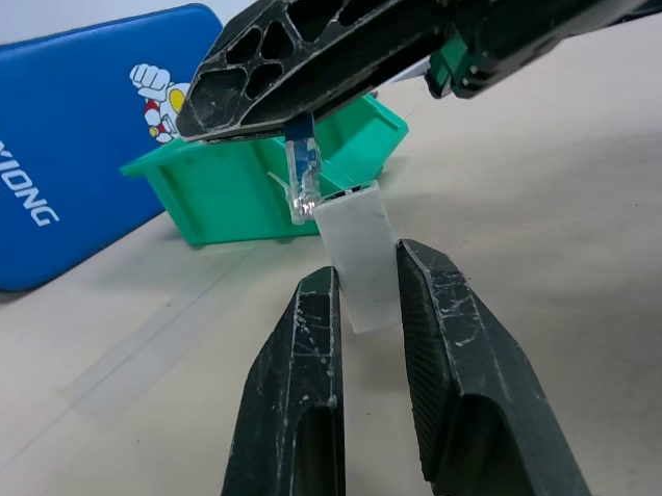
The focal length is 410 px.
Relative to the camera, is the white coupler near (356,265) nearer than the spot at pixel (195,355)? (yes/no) Yes
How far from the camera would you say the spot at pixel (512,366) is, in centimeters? Around 6.0 cm.
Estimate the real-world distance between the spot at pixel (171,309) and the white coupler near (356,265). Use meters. Roughly 0.175 m.
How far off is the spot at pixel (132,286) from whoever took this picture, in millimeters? Roughly 294 mm.
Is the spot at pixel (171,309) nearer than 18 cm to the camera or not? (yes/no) No
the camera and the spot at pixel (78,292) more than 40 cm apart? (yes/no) No
